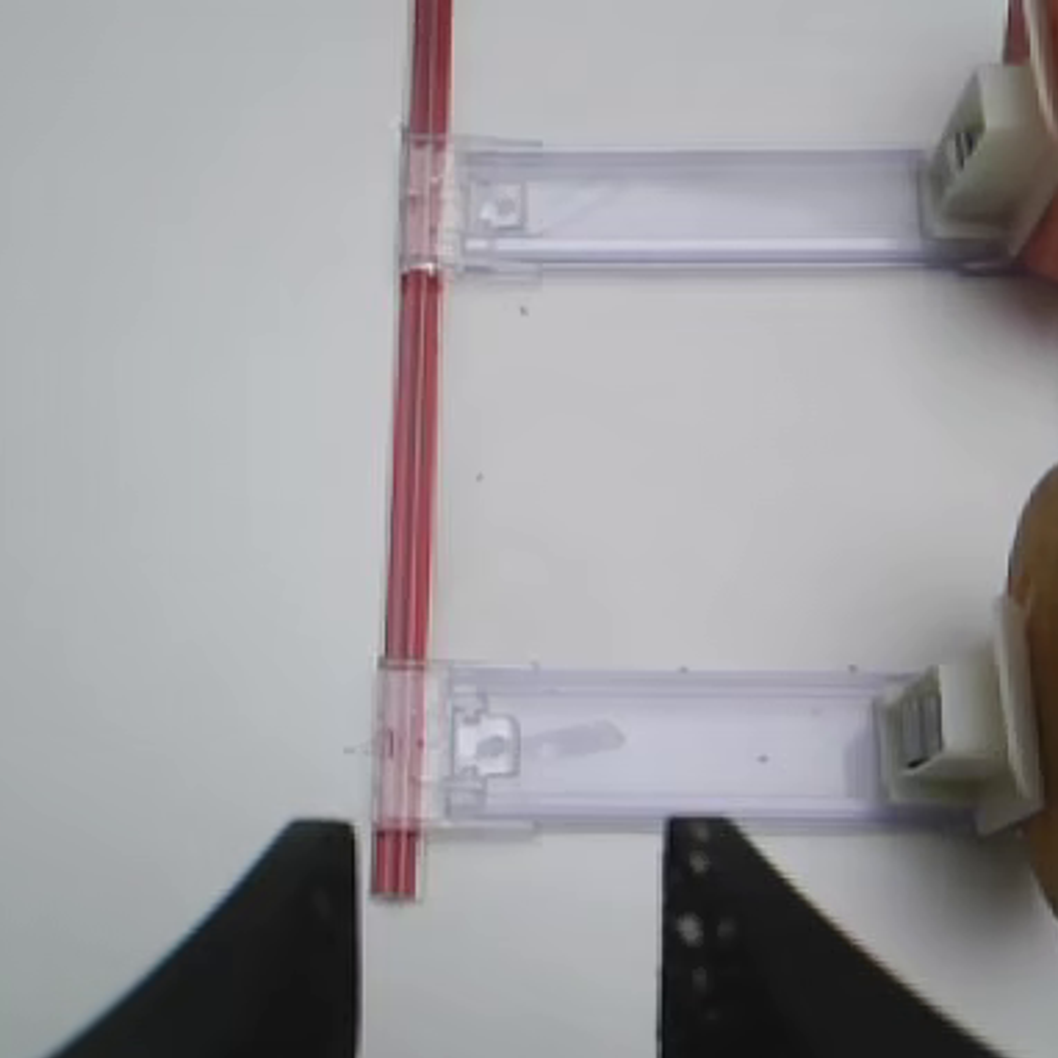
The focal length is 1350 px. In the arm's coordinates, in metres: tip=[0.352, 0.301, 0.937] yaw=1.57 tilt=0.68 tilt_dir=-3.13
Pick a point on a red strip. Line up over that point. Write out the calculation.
Red strip: pixel (422, 289)
Going straight down, the gripper lands at: (507, 986)
Error right in the image ≈ -0.020 m
Error up in the image ≈ 0.170 m
Image right, in the arm's axes = (cos(yaw), sin(yaw)) = (cos(1.57), sin(1.57)) = (0.001, 1.000)
Image up, in the arm's axes = (-sin(yaw), cos(yaw)) = (-1.000, 0.001)
Move = error right * image right + error up * image up = -0.020 * (0.001, 1.000) + 0.170 * (-1.000, 0.001) = (-0.170, -0.020) m
New position = tip + move = (0.352, 0.301) + (-0.170, -0.020) = (0.182, 0.281) m
Length of the move = sqrt((-0.170)^2 + (-0.020)^2) = 0.171 m
Lined up to begin with (within 0.02 m)? 0.171 >= 0.02, so no
